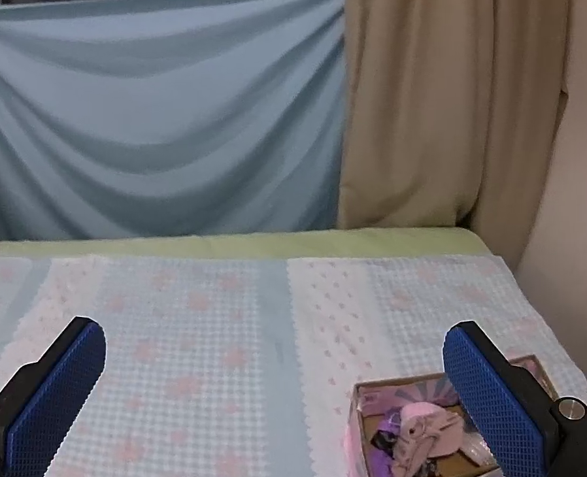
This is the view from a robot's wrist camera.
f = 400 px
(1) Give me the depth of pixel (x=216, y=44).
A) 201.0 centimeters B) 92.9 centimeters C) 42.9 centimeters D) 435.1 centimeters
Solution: B
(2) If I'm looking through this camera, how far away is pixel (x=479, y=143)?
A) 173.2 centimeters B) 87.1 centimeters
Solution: B
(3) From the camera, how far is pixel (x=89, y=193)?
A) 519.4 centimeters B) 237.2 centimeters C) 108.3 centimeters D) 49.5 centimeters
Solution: C
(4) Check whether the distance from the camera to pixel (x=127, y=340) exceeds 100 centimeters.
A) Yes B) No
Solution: B
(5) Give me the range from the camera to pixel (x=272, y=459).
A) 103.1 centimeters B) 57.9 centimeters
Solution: B
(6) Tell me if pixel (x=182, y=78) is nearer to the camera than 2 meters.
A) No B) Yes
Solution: B
